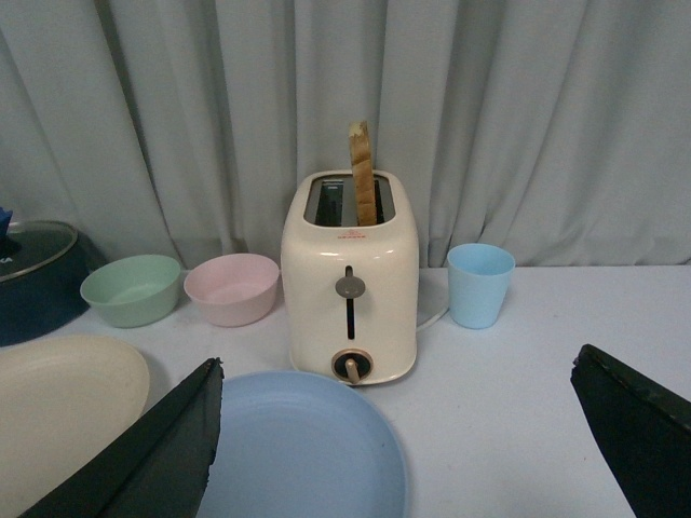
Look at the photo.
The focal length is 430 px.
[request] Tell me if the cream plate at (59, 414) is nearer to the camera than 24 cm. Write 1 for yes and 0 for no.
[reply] 0
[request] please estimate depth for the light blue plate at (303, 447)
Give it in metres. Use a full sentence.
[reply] The camera sees the light blue plate at (303, 447) at a depth of 0.372 m.
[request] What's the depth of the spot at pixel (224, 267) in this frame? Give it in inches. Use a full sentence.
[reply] In camera coordinates, the spot at pixel (224, 267) has a depth of 22.8 in.
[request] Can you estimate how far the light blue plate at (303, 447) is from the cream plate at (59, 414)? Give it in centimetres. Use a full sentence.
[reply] The light blue plate at (303, 447) lies at a distance from the cream plate at (59, 414) of about 23.9 cm.
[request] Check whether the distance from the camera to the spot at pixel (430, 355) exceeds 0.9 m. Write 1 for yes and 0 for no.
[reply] 0
